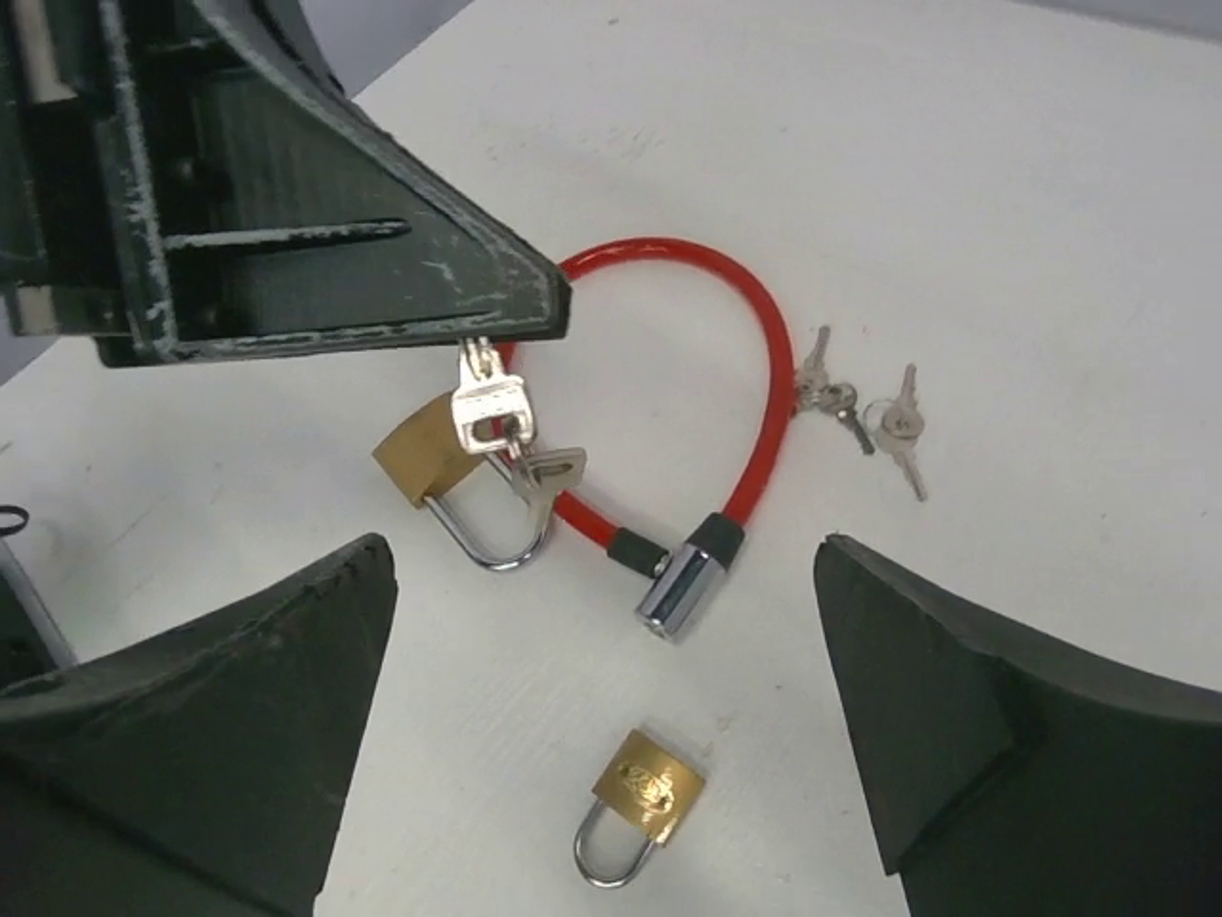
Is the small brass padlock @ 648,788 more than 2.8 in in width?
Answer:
no
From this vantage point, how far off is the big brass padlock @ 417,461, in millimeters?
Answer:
Looks like 400 mm.
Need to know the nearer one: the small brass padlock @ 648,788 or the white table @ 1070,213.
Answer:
The closer one is the small brass padlock.
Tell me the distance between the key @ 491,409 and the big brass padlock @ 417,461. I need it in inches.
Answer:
Best guess: 9.8 in.
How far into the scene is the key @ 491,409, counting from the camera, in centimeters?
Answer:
It's roughly 16.5 cm from the lens.
